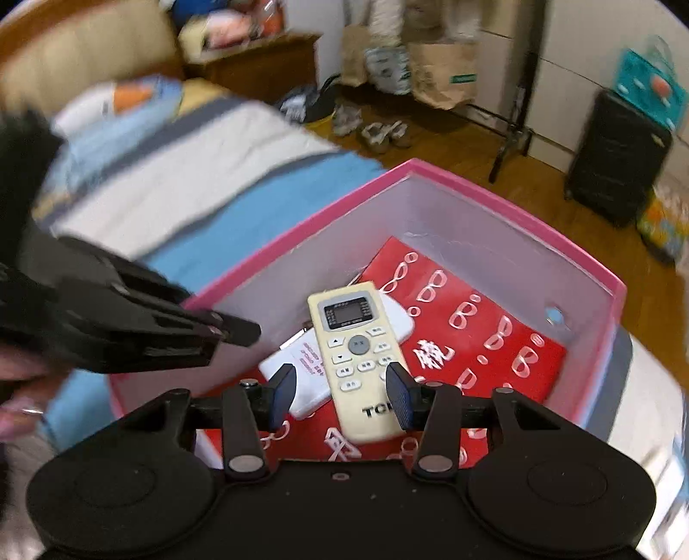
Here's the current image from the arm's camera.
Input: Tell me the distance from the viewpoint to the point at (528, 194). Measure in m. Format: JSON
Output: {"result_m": 1.104}
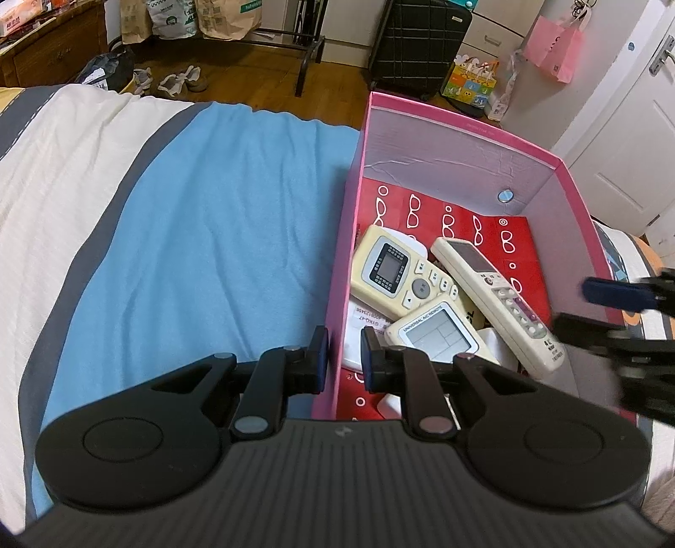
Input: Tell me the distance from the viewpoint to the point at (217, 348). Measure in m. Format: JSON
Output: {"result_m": 0.208}
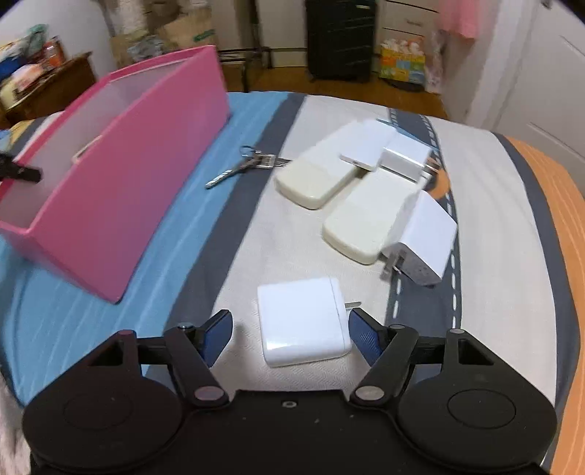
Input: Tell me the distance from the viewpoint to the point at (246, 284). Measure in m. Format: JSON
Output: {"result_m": 0.205}
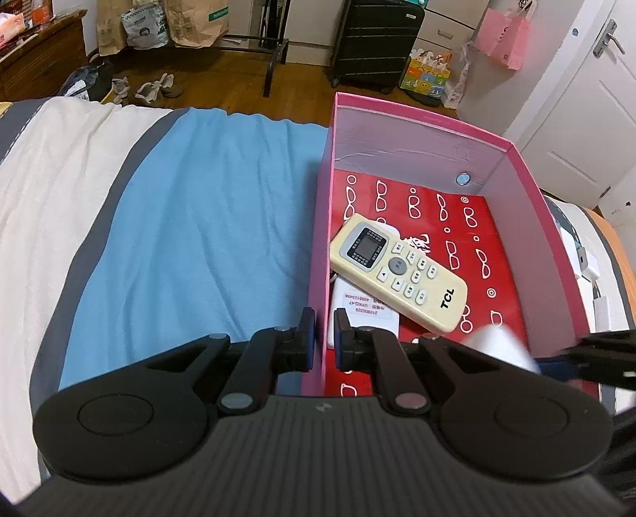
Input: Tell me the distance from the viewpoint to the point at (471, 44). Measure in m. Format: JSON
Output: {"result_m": 1.206}
